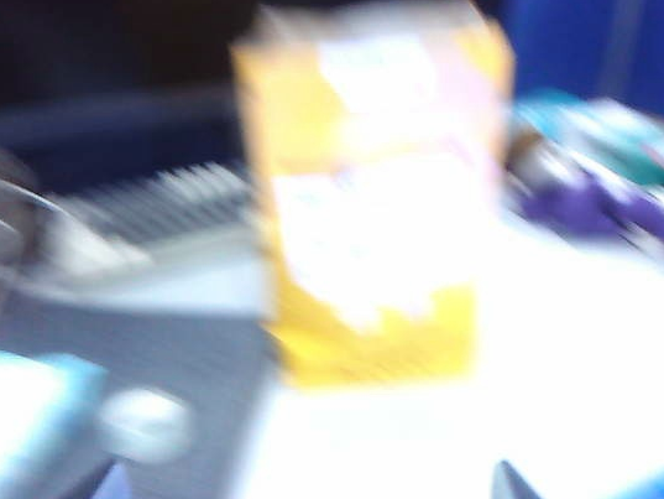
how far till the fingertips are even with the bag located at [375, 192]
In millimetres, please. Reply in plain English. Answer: The along-axis distance from the fingertips to the bag located at [375, 192] works out to 253 millimetres.
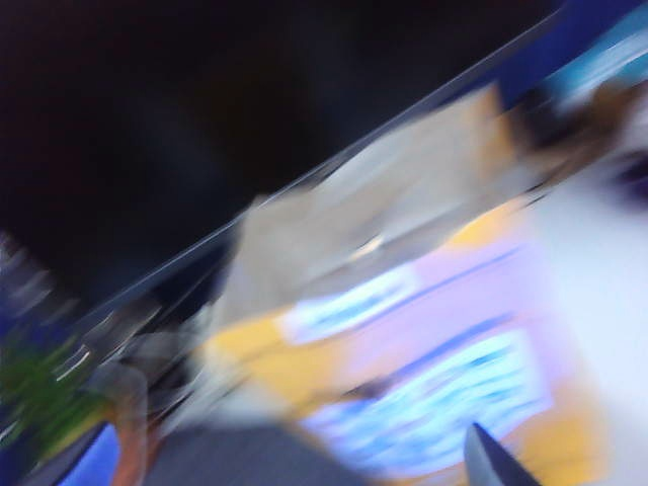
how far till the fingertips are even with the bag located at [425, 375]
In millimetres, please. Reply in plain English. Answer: The along-axis distance from the fingertips to the bag located at [425, 375] works out to 107 millimetres.
